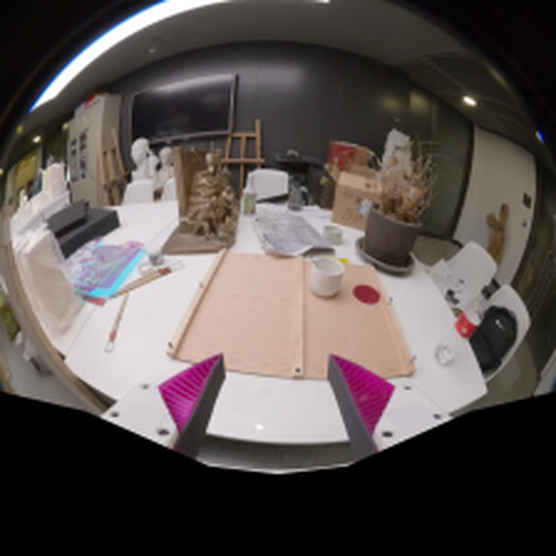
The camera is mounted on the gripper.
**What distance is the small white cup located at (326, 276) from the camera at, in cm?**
56 centimeters

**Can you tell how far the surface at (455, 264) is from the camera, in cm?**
125 centimeters

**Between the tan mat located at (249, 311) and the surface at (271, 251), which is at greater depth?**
the surface at (271, 251)

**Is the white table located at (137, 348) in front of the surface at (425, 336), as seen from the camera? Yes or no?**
yes

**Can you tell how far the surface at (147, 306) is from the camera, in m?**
0.52 meters

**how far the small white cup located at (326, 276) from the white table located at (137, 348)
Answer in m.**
0.51 meters

